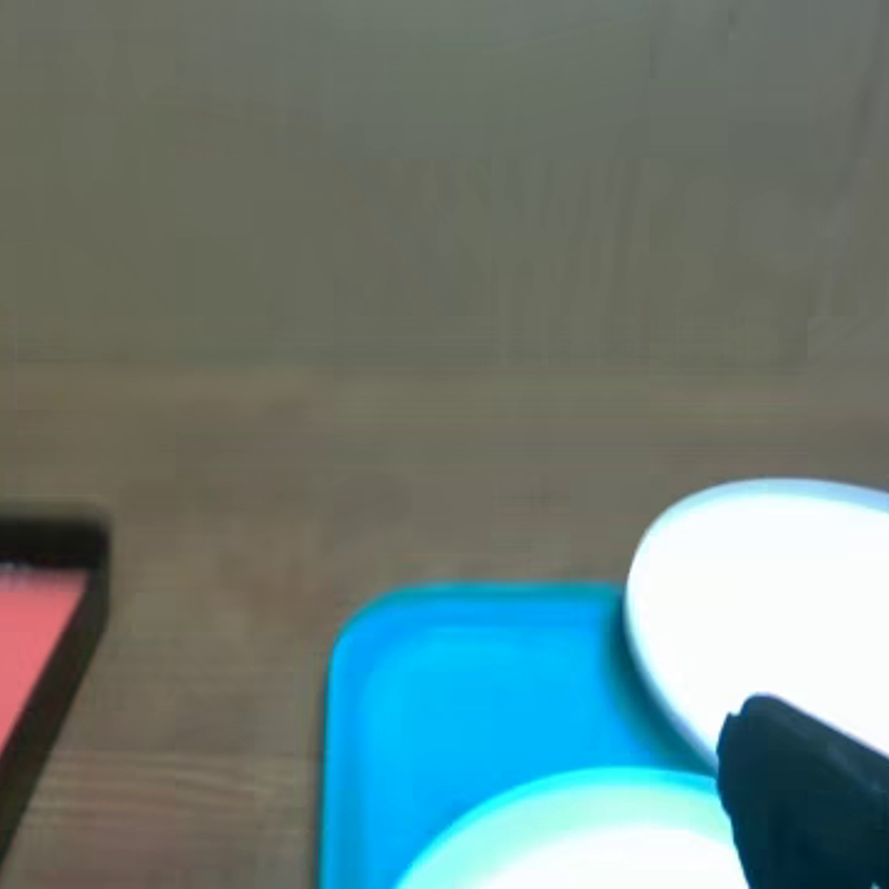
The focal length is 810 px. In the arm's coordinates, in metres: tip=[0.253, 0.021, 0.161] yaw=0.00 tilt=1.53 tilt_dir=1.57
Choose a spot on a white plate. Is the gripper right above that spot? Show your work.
White plate: at (823, 596)
Where the gripper would land: below the picture
Offset right in the picture ≈ 0.218 m
Offset up in the picture ≈ 0.211 m
Picture right, in the arm's axes = (cos(yaw), sin(yaw)) = (cos(0.00), sin(0.00)) = (1.000, 0.000)
Picture up, in the arm's axes = (-sin(yaw), cos(yaw)) = (0.000, 1.000)
Move = offset right × picture right + offset up × picture up = 0.218 × (1.000, 0.000) + 0.211 × (0.000, 1.000) = (0.218, 0.211) m
Goal = tip + move = (0.253, 0.021) + (0.218, 0.211) = (0.471, 0.232) m
Distance to move = √(0.218² + 0.211²) = 0.303 m
Lined up (within 0.02 m)? 0.303 ≥ 0.02, so no
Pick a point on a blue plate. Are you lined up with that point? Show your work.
Blue plate: at (490, 700)
Where the gripper would land: below the picture
Offset right in the picture ≈ 0.063 m
Offset up in the picture ≈ 0.166 m
Picture right, in the arm's axes = (cos(yaw), sin(yaw)) = (cos(0.00), sin(0.00)) = (1.000, 0.000)
Picture up, in the arm's axes = (-sin(yaw), cos(yaw)) = (0.000, 1.000)
Move = offset right × picture right + offset up × picture up = 0.063 × (1.000, 0.000) + 0.166 × (0.000, 1.000) = (0.063, 0.166) m
Goal = tip + move = (0.253, 0.021) + (0.063, 0.166) = (0.316, 0.187) m
Distance to move = √(0.063² + 0.166²) = 0.178 m
Lined up (within 0.02 m)? 0.178 ≥ 0.02, so no
